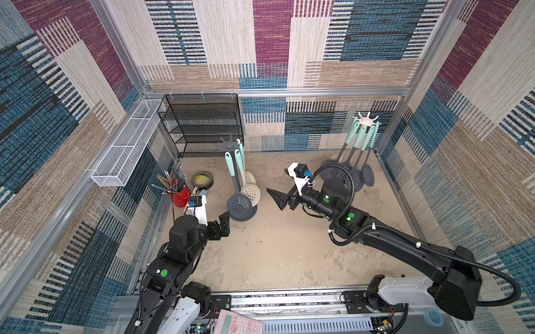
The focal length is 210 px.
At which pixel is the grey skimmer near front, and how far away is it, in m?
(367, 174), 0.955 m
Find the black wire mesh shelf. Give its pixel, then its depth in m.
(197, 123), 1.102 m
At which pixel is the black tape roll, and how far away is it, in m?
(202, 179), 1.100 m
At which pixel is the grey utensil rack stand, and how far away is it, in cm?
(229, 145), 69.3 cm
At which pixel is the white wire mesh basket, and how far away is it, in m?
(116, 166), 0.720 m
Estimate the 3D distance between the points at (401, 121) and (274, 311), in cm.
103.2
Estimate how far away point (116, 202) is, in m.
0.78
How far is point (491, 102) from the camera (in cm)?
61.9
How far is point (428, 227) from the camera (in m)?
0.90
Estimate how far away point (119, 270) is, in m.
0.79
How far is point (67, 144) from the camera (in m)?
0.59
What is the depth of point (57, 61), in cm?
56.5
